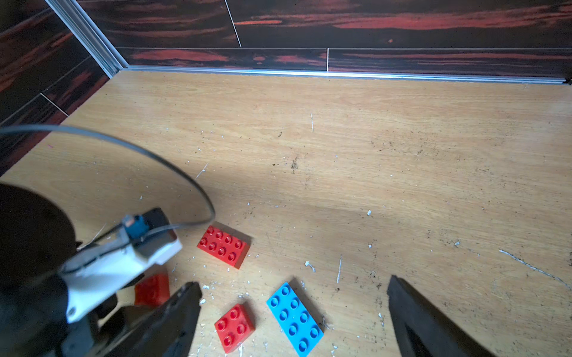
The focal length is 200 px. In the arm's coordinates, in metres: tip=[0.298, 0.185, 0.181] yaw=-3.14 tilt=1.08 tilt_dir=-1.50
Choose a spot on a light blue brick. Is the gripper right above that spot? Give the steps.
Light blue brick: at (294, 318)
Spot straight below the gripper: (305, 313)
Offset right in the picture ≈ -0.012 m
Offset up in the picture ≈ -0.004 m
Picture right, in the arm's axes = (cos(yaw), sin(yaw)) = (cos(-3.14), sin(-3.14)) = (-1.000, -0.002)
Picture up, in the arm's axes = (-sin(yaw), cos(yaw)) = (0.002, -1.000)
Move = offset right × picture right + offset up × picture up = -0.012 × (-1.000, -0.002) + (-0.004) × (0.002, -1.000) = (0.012, 0.004) m
New position = tip + move = (0.298, 0.185) + (0.012, 0.004) = (0.310, 0.189) m
Distance to move = √(0.012² + 0.004²) = 0.013 m
Lined up (within 0.02 m)? 0.013 < 0.02, so yes
